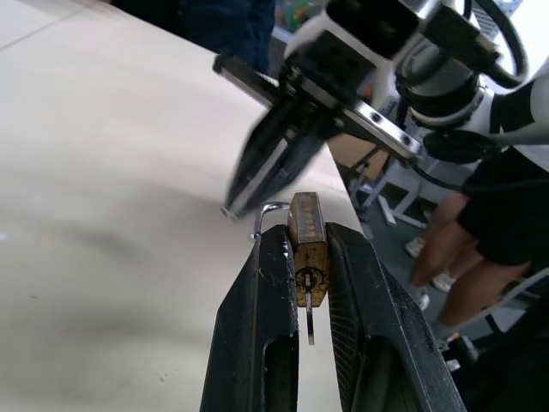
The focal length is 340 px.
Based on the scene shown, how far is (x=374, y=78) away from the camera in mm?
169

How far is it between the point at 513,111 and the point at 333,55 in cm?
21.9

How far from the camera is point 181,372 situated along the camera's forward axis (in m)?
0.17

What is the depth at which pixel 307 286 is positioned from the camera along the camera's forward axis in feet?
0.30

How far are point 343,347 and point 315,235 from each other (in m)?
0.03

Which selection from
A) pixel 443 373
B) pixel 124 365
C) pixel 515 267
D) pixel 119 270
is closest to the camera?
pixel 443 373

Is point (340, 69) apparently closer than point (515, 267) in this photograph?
Yes

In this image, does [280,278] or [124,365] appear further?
[124,365]

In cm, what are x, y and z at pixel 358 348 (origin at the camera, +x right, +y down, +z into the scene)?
(1.5, 2.5, 6.1)

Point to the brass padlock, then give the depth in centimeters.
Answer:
[307, 245], 8.9 centimeters

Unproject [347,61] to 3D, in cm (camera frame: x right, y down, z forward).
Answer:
(3.6, -7.1, 16.5)

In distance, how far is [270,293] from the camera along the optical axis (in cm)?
6.7

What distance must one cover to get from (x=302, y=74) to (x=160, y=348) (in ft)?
0.51

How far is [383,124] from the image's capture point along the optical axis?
16.6 cm

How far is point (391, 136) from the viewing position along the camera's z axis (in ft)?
0.54

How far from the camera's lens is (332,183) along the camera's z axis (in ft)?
1.35

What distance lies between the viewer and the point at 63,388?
14.2cm

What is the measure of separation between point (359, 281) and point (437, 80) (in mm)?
248
